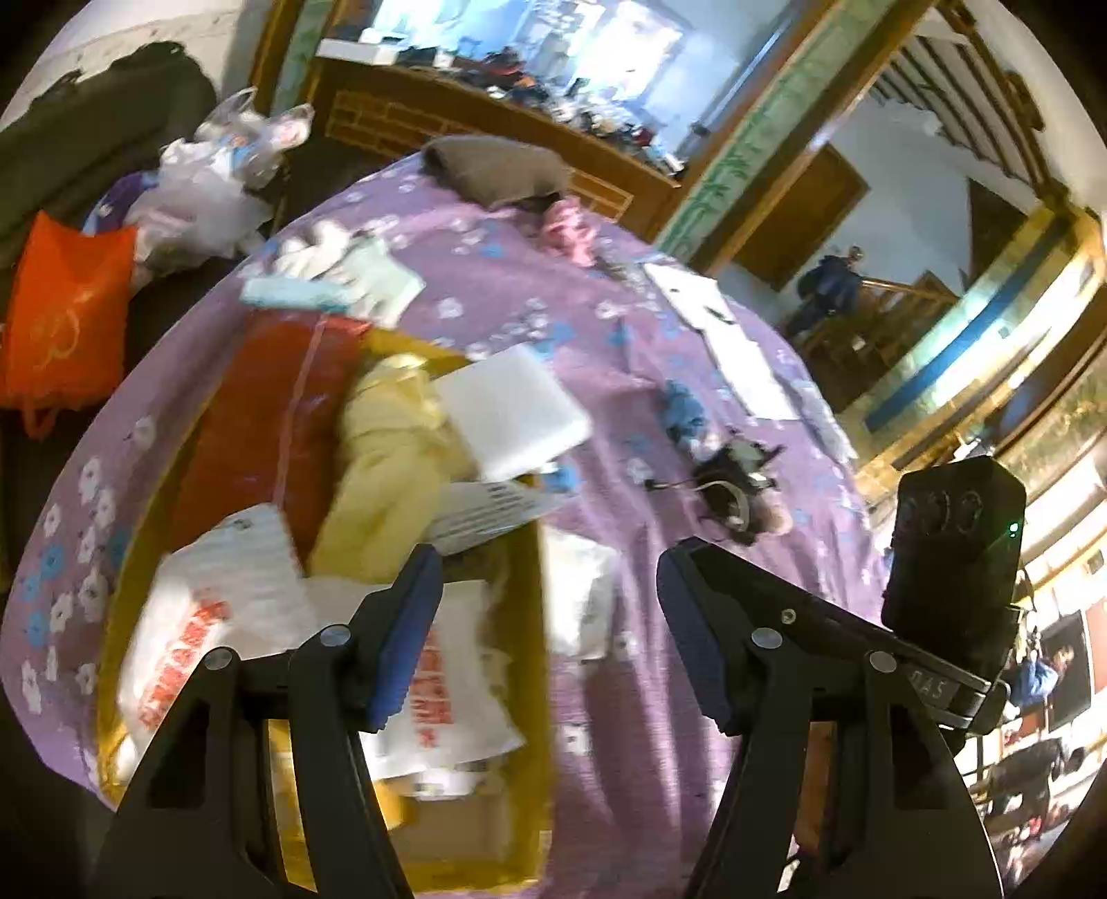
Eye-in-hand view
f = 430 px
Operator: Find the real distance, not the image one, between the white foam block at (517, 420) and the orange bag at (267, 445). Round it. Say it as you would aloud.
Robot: thirteen centimetres
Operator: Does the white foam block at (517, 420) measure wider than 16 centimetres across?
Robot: no
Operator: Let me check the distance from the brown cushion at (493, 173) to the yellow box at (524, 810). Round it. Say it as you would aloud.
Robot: sixty-four centimetres
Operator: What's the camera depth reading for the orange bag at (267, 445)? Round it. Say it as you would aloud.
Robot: sixteen centimetres
